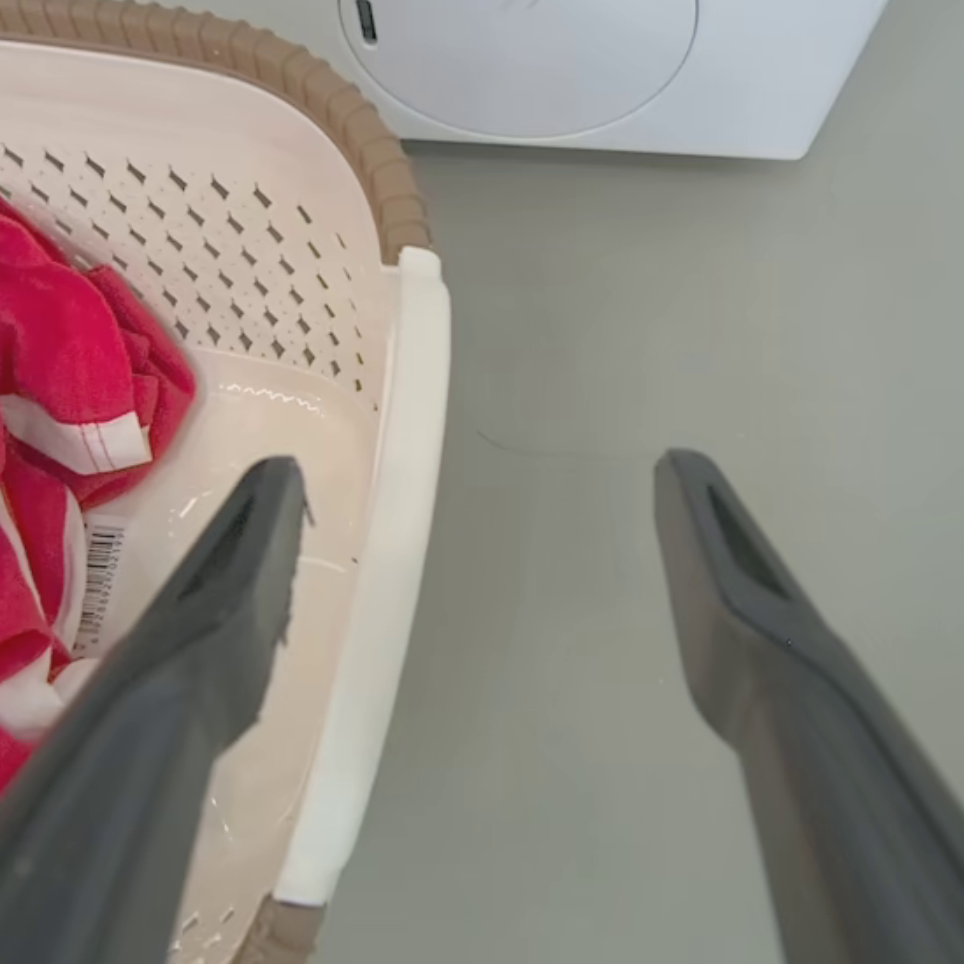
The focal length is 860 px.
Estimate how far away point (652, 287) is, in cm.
33.5
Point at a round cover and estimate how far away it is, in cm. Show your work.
Location: (515, 7)
Edge pixels: (341, 4), (697, 4)
Apparent size = 697 − 341 = 356 px
True size ≈ 11.6 cm
Distance = focal length × true size ÷ apparent size = 860 × 11.6 ÷ 356 = 28.0 cm
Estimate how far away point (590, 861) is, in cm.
26.1
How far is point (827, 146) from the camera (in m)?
0.352
